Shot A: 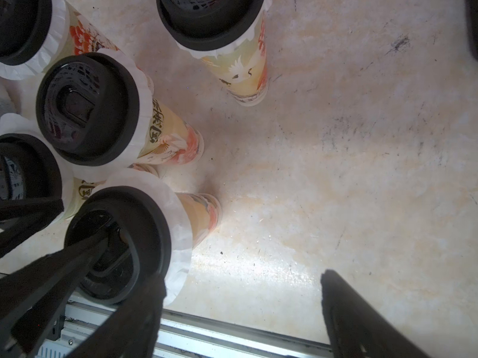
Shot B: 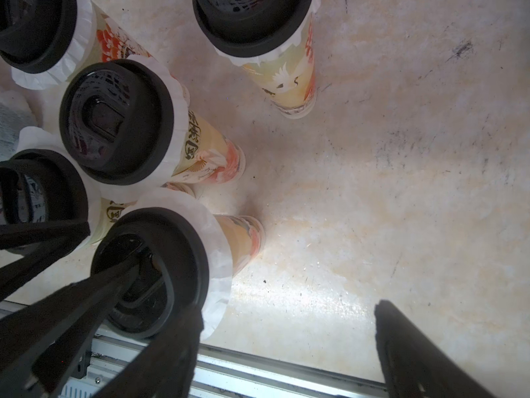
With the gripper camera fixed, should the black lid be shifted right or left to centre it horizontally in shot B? right
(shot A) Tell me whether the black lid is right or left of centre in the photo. left
